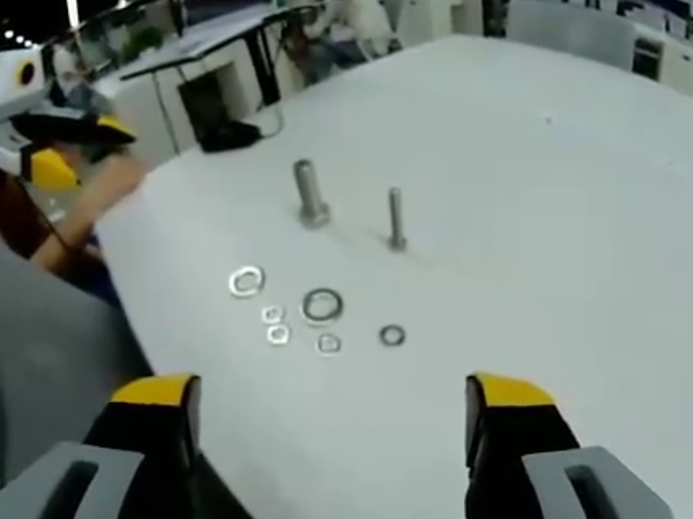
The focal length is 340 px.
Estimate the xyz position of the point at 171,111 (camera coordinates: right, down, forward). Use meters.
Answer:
(-1.070, -0.898, 1.769)

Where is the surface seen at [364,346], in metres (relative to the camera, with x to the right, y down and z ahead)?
(0.014, 0.064, 0.246)

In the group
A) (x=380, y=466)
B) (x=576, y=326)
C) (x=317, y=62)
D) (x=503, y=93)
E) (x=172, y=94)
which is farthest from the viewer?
(x=317, y=62)

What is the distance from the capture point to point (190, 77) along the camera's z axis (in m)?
1.685

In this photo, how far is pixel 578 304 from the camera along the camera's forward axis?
0.233m

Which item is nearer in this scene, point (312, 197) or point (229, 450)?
point (229, 450)

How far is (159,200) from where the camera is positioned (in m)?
0.445

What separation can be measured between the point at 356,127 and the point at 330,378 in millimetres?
395

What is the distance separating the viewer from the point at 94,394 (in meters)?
0.208

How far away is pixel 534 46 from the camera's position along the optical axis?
0.812 meters

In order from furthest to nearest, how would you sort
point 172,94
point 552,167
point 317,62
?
point 317,62 > point 172,94 > point 552,167

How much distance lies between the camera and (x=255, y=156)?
48.6 cm

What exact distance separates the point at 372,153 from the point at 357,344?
10.91 inches

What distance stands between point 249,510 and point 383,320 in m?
0.169

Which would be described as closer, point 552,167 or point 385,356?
point 385,356

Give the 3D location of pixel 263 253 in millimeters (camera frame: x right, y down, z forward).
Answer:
(-81, -5, 331)

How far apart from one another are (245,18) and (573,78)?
2.491 ft

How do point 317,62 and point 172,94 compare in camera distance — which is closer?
point 172,94

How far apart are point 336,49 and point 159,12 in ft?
10.462

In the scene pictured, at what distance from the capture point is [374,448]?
192 millimetres

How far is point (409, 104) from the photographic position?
1.769ft

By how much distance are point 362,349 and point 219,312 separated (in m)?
0.130

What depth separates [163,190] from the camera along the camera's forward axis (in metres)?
0.463
